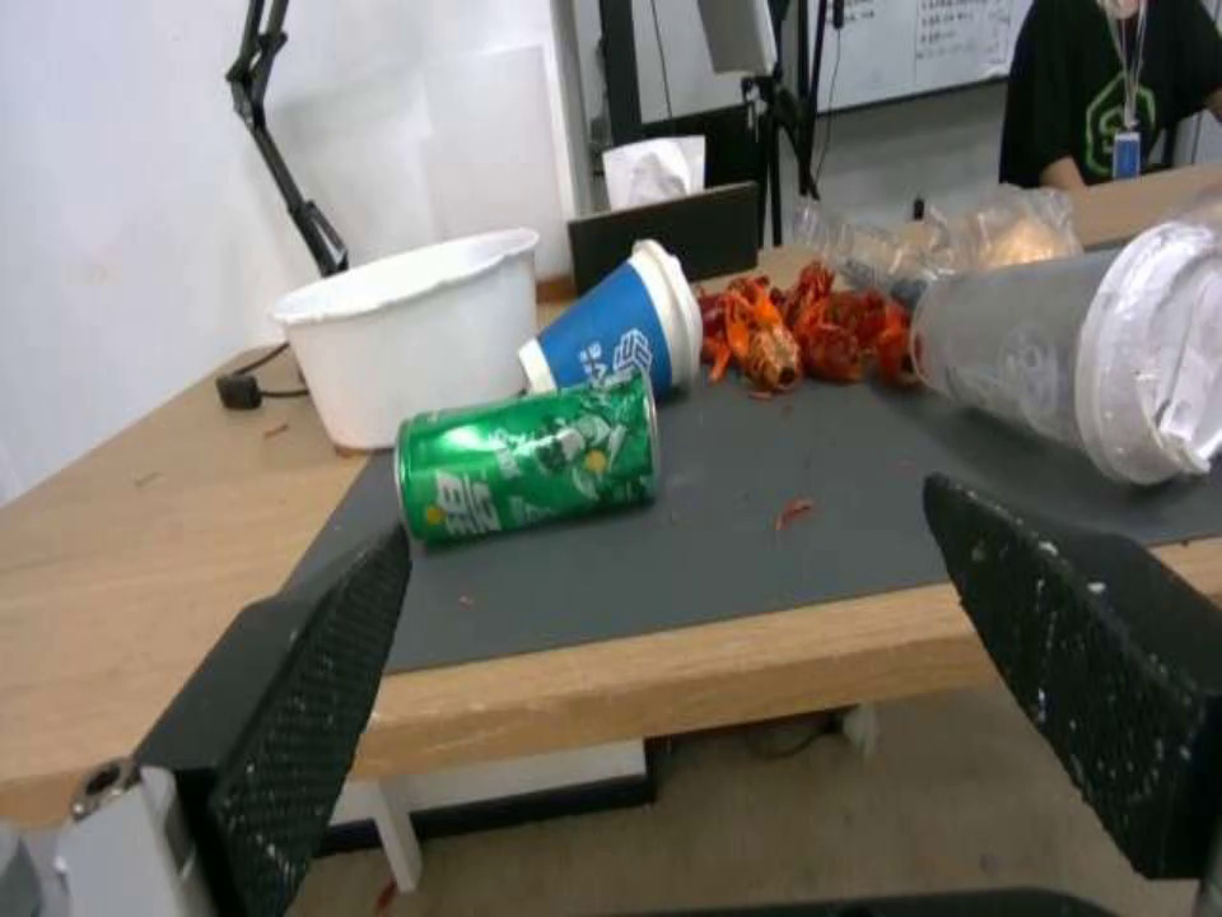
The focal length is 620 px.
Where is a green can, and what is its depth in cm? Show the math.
Location: (519, 462)
Endpoints: (397, 485), (657, 434)
Size in pixels = sqrt((657 - 397)^2 + (485 - 434)^2) = 265 px
True size ≈ 14.1 cm
Depth = focal length * true size / size in pixels = 620 * 14.1 / 265 = 33.0 cm
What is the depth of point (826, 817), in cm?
114.6
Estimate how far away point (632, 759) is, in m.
1.238
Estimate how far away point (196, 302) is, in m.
0.860
